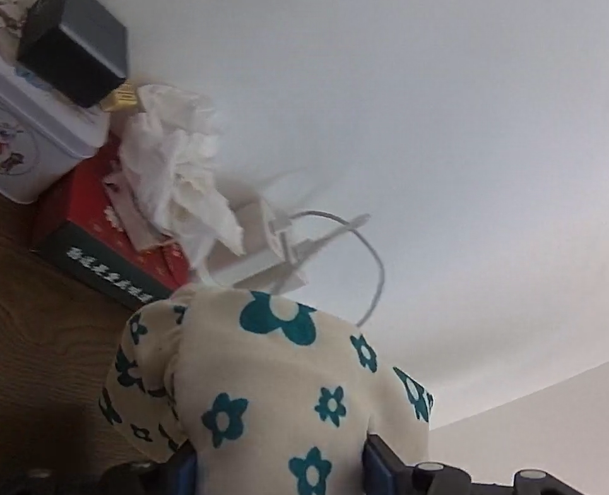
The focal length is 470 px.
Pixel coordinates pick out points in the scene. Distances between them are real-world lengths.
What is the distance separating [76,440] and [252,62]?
9.78 inches

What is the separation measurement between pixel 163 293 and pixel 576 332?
2.559 ft

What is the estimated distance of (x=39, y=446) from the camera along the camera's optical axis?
179 mm

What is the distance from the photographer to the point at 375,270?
0.495 meters

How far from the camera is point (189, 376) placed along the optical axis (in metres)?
0.122

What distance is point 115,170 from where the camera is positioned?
281 millimetres

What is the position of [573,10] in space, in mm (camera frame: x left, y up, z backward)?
(-201, 190, -282)

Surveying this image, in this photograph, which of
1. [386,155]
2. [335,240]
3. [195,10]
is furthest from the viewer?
[335,240]

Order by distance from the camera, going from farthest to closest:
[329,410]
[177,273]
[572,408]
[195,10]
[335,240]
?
1. [572,408]
2. [335,240]
3. [177,273]
4. [195,10]
5. [329,410]

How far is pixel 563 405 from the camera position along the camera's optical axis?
3.261 feet

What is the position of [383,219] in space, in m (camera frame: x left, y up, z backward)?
(-0.073, 0.027, -0.437)

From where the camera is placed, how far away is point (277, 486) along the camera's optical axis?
105 mm

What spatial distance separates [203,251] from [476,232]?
1.032ft

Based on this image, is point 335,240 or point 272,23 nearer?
point 272,23

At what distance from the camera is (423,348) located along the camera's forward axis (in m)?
0.677

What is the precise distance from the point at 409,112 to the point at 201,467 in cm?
30.7

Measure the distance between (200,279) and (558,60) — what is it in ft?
1.102

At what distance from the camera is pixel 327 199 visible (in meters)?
0.403

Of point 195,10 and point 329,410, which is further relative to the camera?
point 195,10

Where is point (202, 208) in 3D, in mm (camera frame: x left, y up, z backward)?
(59, 23, -269)

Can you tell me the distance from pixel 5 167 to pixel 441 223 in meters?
0.382

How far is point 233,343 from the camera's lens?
0.421 feet

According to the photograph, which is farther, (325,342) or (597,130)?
(597,130)
